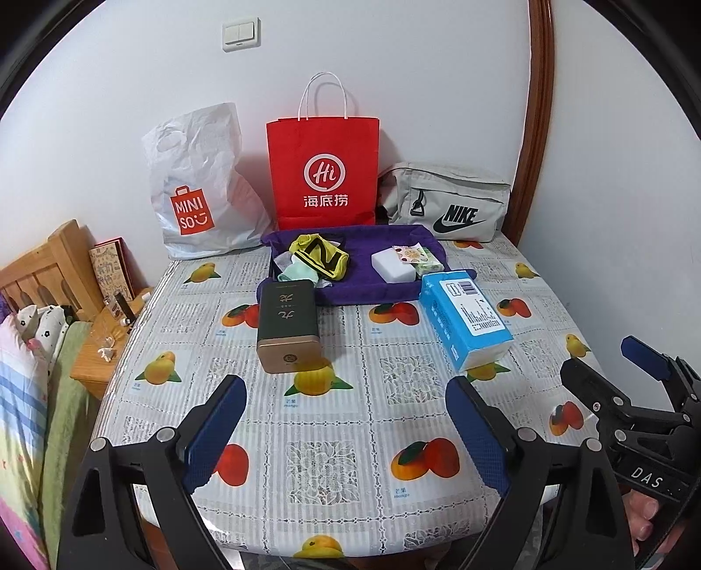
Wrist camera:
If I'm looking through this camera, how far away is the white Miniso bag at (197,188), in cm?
41cm
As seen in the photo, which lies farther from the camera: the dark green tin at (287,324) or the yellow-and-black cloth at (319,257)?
the yellow-and-black cloth
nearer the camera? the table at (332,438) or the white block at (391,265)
the table
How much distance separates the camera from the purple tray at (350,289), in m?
0.43m
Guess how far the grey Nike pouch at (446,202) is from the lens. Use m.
0.56m
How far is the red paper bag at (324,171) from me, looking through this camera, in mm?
506mm
